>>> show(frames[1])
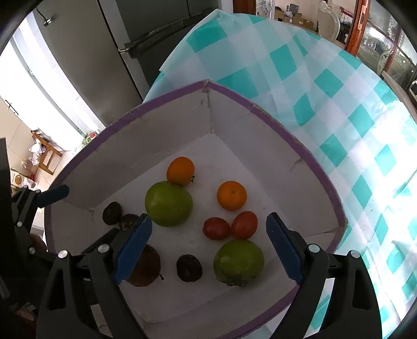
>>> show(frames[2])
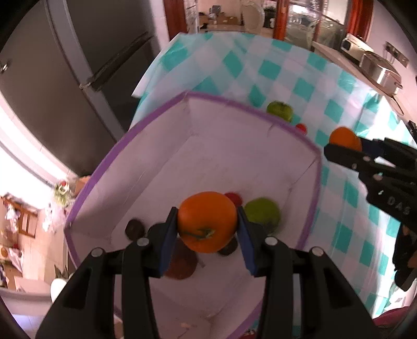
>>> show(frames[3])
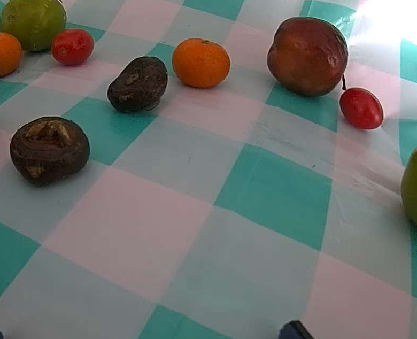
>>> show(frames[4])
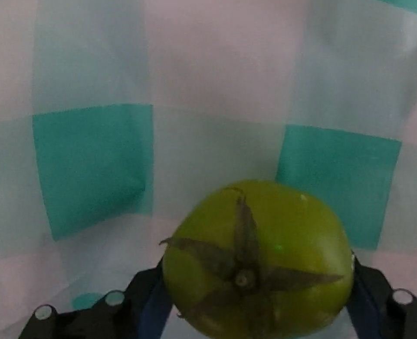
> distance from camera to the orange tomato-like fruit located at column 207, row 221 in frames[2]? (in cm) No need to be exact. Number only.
10
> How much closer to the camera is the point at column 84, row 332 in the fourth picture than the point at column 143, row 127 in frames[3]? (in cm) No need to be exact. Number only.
13
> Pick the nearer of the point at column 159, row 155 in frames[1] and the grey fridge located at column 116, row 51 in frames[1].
point at column 159, row 155 in frames[1]
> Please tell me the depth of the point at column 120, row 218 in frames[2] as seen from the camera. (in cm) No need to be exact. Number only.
26
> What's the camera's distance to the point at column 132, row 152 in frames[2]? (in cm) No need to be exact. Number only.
23
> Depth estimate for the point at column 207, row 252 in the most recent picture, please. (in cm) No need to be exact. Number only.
8
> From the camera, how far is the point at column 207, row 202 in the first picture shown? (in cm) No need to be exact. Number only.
23
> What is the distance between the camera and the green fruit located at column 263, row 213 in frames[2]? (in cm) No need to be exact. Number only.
22
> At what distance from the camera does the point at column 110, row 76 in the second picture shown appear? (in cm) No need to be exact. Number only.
42
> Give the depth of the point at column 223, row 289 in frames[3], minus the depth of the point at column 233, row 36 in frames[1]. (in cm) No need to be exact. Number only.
-3
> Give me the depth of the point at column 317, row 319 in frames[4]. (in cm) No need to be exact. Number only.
7
